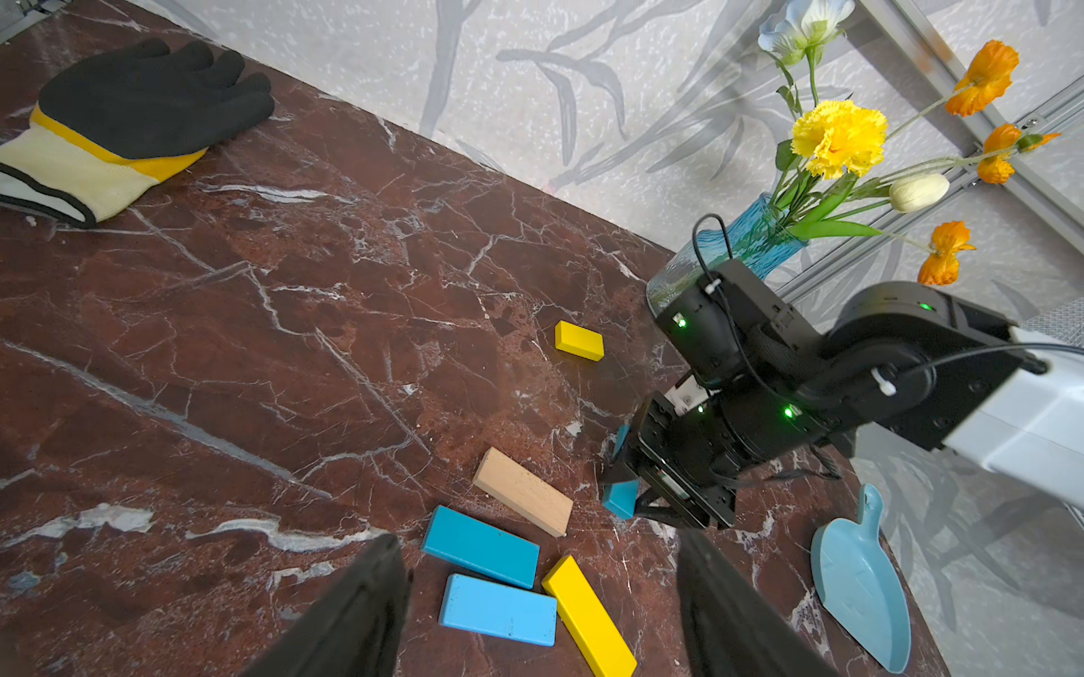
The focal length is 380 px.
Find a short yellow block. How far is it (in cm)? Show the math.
Location: (579, 340)
Edge pixels: (554, 333), (604, 349)
Size in pixels = √((604 − 554)² + (349 − 333)²) = 52 px
Physical size ≈ 6.6 cm
Depth = focal length × physical size ÷ size in pixels = 380 × 6.6 ÷ 52 = 48.2 cm
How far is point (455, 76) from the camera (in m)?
0.50
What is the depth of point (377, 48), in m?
0.46
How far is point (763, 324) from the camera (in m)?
0.25
